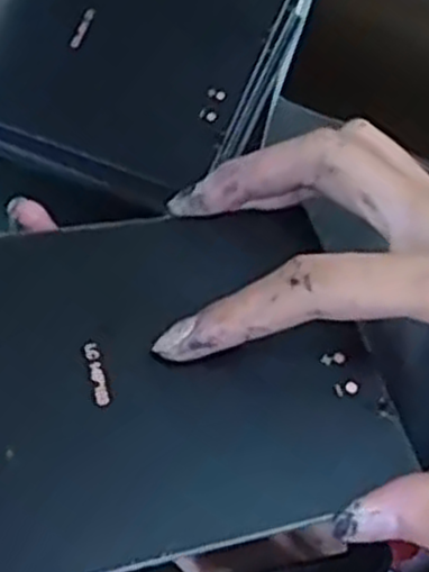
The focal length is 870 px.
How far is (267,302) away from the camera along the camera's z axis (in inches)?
8.93

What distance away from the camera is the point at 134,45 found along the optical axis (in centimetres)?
36.9

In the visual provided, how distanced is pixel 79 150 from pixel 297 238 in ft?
0.408

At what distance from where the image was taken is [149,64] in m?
0.365

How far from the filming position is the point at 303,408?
0.244m

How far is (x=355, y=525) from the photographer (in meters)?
0.216

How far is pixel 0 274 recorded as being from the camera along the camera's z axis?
249 millimetres

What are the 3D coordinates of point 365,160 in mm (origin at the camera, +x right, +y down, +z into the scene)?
(45, -37, 255)

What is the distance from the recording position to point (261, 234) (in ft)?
0.898

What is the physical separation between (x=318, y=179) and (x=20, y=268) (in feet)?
0.293

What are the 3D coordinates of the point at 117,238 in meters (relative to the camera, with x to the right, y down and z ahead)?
(-0.029, -0.014, 0.265)

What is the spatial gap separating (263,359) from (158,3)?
0.194 m

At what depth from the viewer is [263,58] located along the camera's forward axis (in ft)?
1.188

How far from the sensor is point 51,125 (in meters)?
0.363

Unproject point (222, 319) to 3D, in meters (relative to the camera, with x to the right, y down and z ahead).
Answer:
(0.003, 0.009, 0.231)
